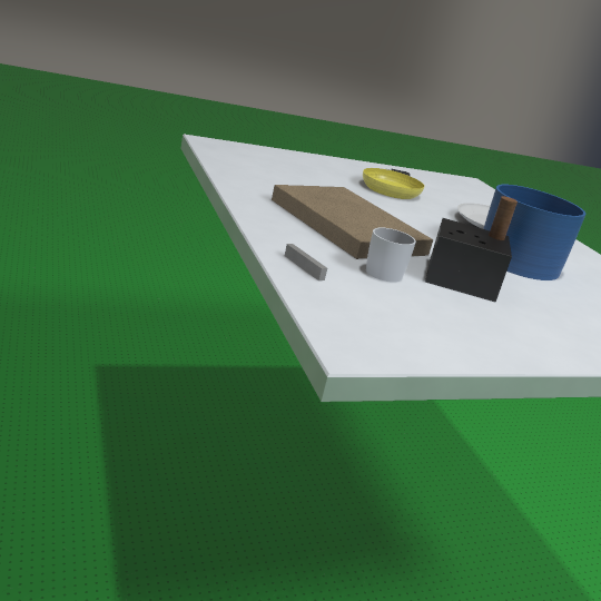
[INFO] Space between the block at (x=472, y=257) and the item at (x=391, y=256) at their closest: 2.7 centimetres
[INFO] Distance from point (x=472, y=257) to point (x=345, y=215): 20.7 centimetres
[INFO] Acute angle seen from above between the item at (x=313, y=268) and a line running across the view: 55 deg
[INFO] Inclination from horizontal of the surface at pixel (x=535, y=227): 89 deg
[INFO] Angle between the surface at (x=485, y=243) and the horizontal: 2 deg
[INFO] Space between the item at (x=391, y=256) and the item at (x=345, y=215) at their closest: 1.9 centimetres
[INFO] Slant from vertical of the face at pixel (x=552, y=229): 1 deg
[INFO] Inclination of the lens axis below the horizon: 24 deg
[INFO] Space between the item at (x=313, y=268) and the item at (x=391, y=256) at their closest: 7.2 centimetres
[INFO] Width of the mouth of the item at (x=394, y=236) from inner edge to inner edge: 5.1 centimetres
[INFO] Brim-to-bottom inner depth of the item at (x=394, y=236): 4.3 centimetres
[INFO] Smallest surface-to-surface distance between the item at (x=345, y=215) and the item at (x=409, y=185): 11.5 centimetres
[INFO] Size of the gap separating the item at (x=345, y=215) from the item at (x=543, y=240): 9.7 centimetres
